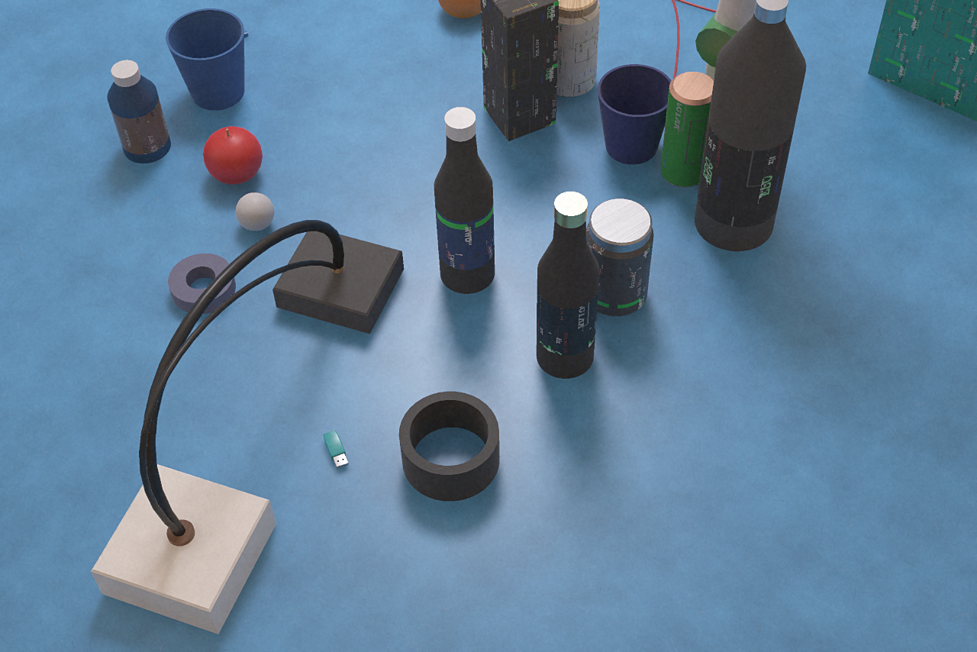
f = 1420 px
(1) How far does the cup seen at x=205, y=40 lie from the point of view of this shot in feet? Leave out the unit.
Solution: 5.6
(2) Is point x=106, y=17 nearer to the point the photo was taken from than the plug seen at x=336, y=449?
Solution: No
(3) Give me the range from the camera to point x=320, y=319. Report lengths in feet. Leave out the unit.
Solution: 4.9
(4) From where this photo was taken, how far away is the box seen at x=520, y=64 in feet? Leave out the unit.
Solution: 5.2
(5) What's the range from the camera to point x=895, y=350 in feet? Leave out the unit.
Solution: 4.8
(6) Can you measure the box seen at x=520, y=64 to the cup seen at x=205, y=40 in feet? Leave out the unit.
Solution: 1.3
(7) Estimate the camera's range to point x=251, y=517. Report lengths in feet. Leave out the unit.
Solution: 4.3
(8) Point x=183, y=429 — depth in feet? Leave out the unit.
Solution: 4.7
